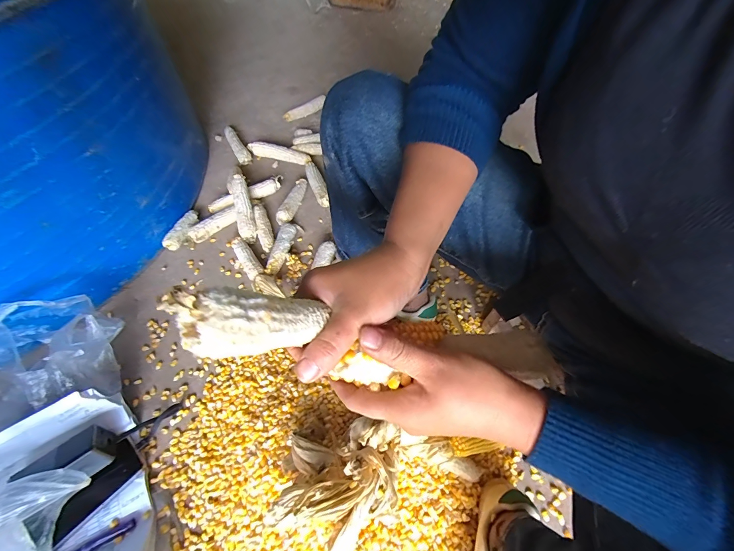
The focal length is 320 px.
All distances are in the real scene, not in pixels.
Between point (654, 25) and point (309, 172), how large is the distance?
2.671ft

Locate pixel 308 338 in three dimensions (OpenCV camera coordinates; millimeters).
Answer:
(-38, 41, 207)

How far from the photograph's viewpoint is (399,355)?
0.671 feet

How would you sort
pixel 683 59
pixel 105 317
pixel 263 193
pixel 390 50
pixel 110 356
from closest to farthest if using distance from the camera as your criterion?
pixel 683 59 → pixel 110 356 → pixel 105 317 → pixel 263 193 → pixel 390 50

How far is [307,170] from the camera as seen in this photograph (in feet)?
2.941

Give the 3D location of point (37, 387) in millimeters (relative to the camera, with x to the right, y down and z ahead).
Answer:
(-494, 168, 478)

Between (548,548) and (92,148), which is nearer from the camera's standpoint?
(548,548)

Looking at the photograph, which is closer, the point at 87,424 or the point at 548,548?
the point at 548,548

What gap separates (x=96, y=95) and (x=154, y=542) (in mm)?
714

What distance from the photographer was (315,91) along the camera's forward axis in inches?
46.67

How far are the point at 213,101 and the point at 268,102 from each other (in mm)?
180

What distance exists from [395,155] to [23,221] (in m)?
0.590

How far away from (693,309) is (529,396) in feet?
0.311

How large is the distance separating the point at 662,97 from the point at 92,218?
0.772 metres

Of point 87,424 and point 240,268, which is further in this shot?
point 240,268

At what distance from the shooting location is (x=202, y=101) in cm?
104.4

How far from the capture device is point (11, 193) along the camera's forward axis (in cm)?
47.1

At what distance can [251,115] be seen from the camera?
1048 millimetres

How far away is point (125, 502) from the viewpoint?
1.639ft

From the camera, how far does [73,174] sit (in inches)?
20.97

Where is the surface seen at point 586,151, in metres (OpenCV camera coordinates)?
(0.132, -0.075, 0.192)

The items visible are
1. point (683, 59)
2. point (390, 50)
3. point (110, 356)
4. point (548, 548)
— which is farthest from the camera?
point (390, 50)

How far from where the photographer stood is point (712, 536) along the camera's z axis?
6.14 inches
